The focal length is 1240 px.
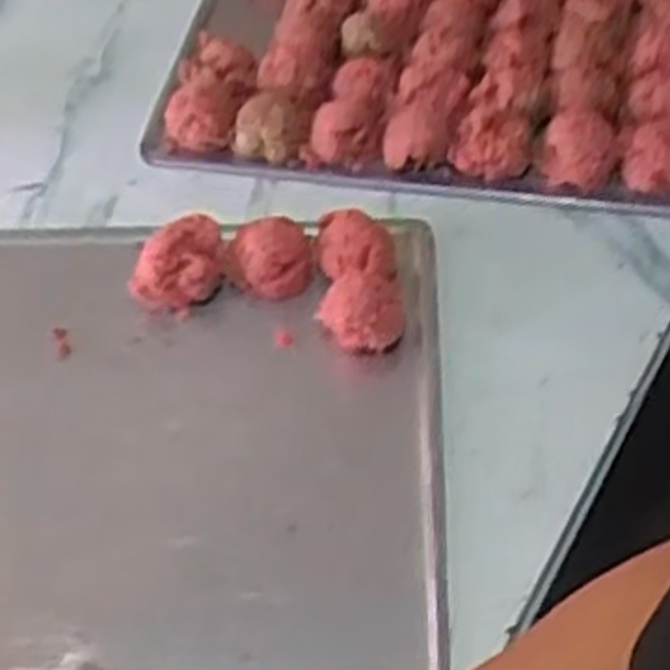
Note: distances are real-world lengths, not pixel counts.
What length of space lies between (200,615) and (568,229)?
12.74 inches

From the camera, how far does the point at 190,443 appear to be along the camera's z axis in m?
0.648

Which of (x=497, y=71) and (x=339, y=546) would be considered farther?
(x=497, y=71)

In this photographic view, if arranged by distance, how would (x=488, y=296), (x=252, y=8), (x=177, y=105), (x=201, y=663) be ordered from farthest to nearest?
(x=252, y=8)
(x=177, y=105)
(x=488, y=296)
(x=201, y=663)

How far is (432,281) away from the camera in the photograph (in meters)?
0.701

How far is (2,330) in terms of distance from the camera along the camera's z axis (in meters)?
0.704

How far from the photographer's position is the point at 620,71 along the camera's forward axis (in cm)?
80.0

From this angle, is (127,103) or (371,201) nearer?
(371,201)

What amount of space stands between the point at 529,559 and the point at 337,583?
9.4 centimetres

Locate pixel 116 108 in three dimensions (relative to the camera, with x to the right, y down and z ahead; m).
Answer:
(-0.145, -0.149, 0.839)

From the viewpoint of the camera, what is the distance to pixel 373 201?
76.1 centimetres

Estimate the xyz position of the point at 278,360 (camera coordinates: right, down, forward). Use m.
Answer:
(-0.031, 0.014, 0.670)

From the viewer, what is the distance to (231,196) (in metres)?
0.792

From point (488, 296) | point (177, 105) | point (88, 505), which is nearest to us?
point (88, 505)

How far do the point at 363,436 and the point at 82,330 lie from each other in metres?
0.177

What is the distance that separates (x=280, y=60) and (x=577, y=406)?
1.022 ft

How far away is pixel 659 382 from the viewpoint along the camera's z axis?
67.1cm

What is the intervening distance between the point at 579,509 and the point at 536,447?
4.0 cm

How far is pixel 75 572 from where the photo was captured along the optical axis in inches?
23.34

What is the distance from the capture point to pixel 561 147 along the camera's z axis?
76.7 centimetres

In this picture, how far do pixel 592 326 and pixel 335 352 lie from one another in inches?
5.77

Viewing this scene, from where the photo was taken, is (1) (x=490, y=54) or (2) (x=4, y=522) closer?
(2) (x=4, y=522)

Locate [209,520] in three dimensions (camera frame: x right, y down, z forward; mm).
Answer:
(-63, 93, 616)
